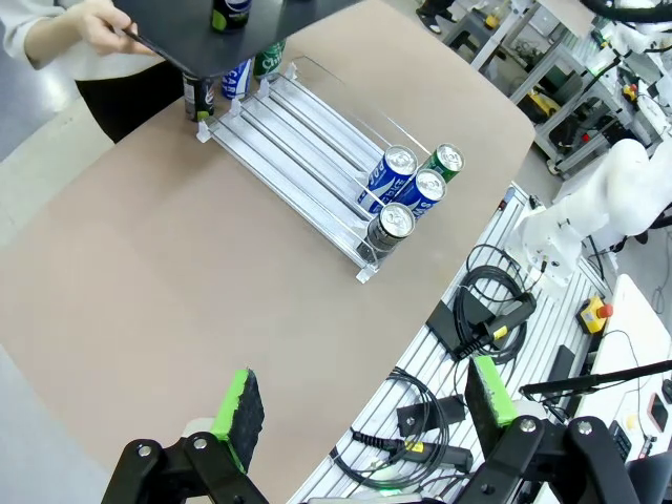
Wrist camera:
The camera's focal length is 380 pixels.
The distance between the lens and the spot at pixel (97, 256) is 50.1 centimeters.
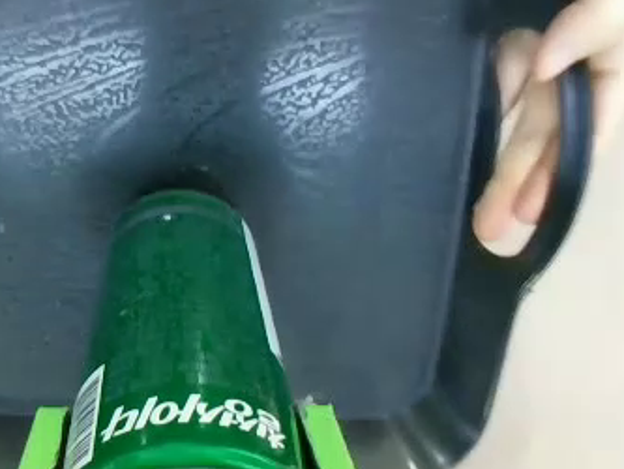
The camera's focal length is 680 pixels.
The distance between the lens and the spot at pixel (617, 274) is 53.0 centimeters.
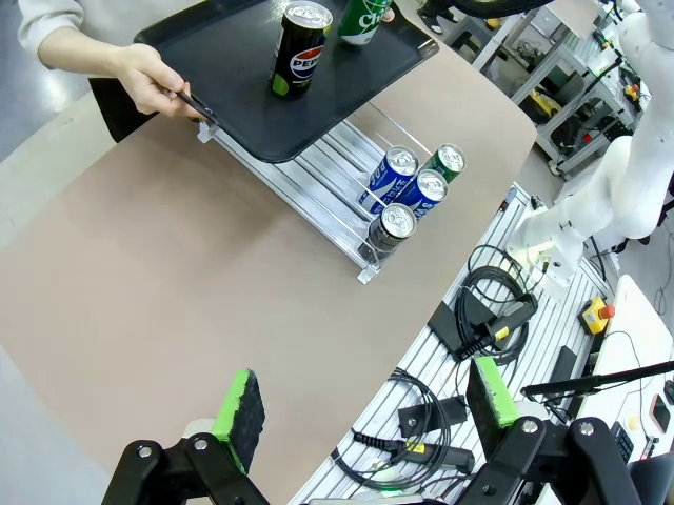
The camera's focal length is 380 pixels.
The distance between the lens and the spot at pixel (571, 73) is 229.0 centimeters.
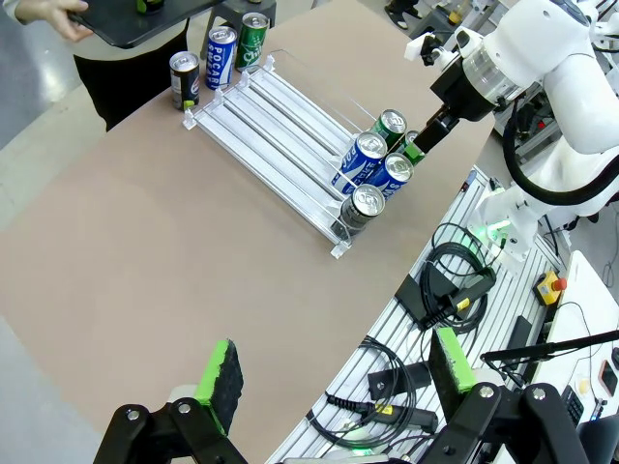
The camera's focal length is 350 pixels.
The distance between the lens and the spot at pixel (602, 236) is 236.1 centimeters.
